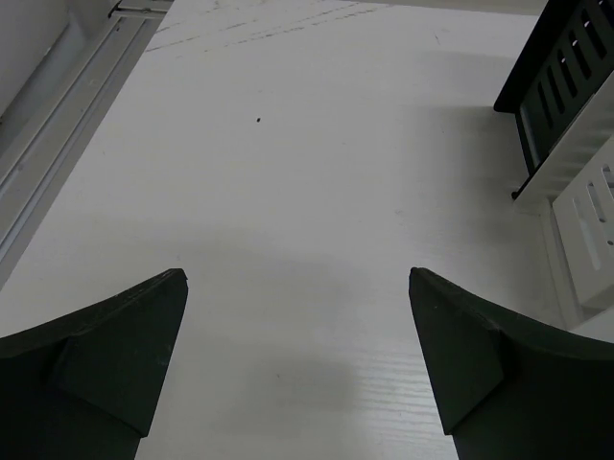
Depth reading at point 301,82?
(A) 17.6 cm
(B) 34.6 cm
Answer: B
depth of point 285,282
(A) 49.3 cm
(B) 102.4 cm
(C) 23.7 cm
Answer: C
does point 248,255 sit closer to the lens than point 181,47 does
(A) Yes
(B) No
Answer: A
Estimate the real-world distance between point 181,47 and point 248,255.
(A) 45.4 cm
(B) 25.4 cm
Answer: B
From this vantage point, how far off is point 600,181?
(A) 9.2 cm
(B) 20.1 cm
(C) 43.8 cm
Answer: B
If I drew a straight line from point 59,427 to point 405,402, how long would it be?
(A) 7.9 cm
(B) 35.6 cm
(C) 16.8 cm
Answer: C
